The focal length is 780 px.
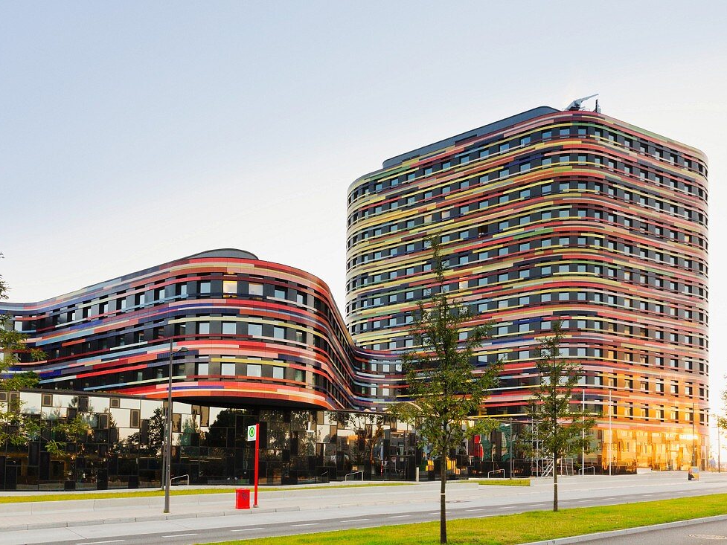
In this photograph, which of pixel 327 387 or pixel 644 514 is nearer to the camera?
pixel 644 514

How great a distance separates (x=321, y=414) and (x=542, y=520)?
36369 mm

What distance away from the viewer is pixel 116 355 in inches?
2562

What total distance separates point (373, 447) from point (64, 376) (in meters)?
30.1

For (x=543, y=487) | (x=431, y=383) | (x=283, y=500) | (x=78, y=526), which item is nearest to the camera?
(x=431, y=383)

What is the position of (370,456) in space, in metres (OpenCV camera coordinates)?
(0.63, 15.55, 65.43)

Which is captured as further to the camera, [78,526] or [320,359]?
[320,359]

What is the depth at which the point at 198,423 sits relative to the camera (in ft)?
187

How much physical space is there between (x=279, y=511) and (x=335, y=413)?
89.9ft

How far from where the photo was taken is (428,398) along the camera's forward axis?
23.5 meters

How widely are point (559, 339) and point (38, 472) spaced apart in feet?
107

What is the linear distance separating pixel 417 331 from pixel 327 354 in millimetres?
42489

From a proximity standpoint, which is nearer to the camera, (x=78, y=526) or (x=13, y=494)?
(x=78, y=526)

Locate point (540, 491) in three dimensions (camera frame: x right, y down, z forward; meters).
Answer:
(12.20, 15.13, 53.49)

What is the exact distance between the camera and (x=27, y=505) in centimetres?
3311

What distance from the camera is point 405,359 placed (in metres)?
24.2

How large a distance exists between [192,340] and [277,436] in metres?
10.1

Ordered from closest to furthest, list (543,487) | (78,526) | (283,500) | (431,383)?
(431,383), (78,526), (283,500), (543,487)

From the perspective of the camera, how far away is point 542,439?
3544cm

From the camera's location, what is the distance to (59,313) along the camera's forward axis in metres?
75.5

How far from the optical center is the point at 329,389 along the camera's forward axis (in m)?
68.6

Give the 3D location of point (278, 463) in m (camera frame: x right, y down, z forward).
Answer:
(-6.49, 14.65, 59.52)

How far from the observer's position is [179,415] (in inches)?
2221
